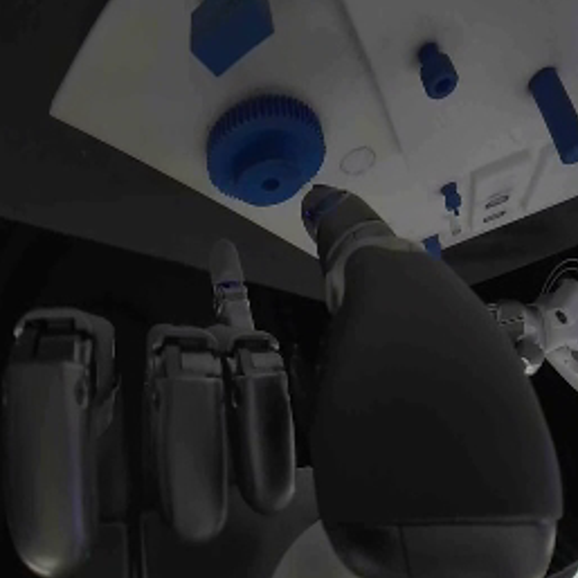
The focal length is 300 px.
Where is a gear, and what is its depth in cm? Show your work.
Location: (266, 149)
Edge pixels: (266, 95), (266, 205)
Size in the image = 205 − 95 = 110 px
Physical size ≈ 4.9 cm
Distance from the camera = focal length × physical size / size in the image = 300 × 4.9 / 110 = 13.4 cm
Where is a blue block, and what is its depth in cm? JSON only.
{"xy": [230, 12], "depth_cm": 6.5}
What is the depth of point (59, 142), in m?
0.12
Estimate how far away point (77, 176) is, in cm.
14.1
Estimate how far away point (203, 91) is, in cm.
11.3
